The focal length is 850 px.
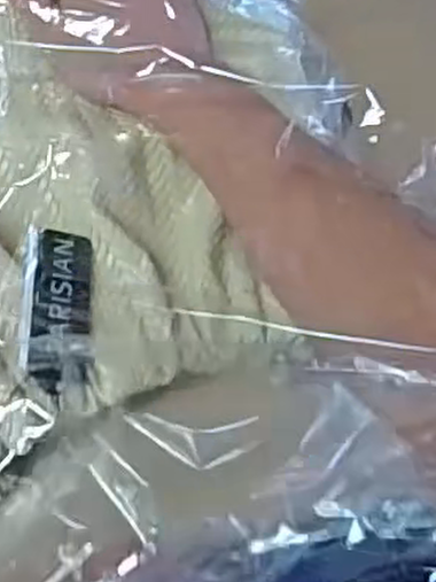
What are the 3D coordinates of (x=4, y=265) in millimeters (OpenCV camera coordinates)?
(-99, -11, 392)

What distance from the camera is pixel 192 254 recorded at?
1.403 feet

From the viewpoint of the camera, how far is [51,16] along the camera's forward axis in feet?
1.334

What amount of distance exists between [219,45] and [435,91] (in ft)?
0.488

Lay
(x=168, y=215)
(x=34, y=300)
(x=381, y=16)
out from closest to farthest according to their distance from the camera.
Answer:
(x=34, y=300)
(x=168, y=215)
(x=381, y=16)

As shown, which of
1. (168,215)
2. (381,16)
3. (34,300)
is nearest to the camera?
(34,300)

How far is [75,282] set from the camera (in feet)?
1.338

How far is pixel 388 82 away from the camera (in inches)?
20.77

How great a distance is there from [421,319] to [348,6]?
0.286 m

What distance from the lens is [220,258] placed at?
42.4 cm

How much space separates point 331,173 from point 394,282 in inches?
2.14

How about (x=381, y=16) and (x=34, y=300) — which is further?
(x=381, y=16)

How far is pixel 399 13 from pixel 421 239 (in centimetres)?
26.3

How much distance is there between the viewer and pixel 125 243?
16.51 inches

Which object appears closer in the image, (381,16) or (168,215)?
(168,215)

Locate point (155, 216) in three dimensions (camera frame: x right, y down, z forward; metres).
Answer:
(-0.032, -0.038, 0.437)

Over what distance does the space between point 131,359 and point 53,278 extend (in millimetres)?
52

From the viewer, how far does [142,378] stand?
40.7 cm

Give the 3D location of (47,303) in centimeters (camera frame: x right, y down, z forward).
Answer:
(-7.9, 0.6, 39.7)

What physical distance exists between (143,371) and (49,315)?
0.051 metres

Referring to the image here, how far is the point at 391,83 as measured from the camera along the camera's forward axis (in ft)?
1.741

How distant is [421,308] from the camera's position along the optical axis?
0.348 m
